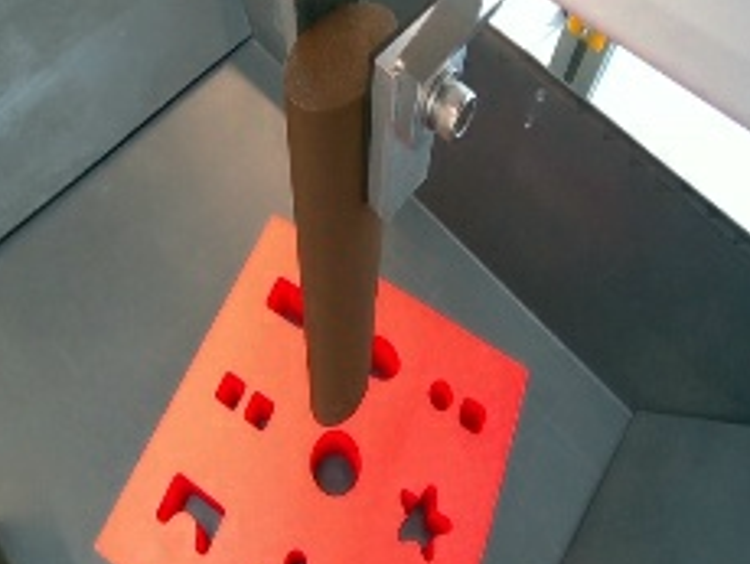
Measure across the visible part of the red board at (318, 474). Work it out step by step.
True span ≈ 22.9 cm
Edges: (176, 398), (481, 561)
Apparent span = √((481 - 176)² + (561 - 398)²) = 346 px
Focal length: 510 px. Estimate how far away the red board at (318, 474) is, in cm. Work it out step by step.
Depth = focal length × true span / apparent span = 510 × 22.9 / 346 = 33.8 cm
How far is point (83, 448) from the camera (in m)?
0.41
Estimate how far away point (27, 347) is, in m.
0.44
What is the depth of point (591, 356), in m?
0.44
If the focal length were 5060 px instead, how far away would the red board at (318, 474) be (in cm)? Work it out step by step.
Depth = focal length × true span / apparent span = 5060 × 22.9 / 346 = 334.9 cm
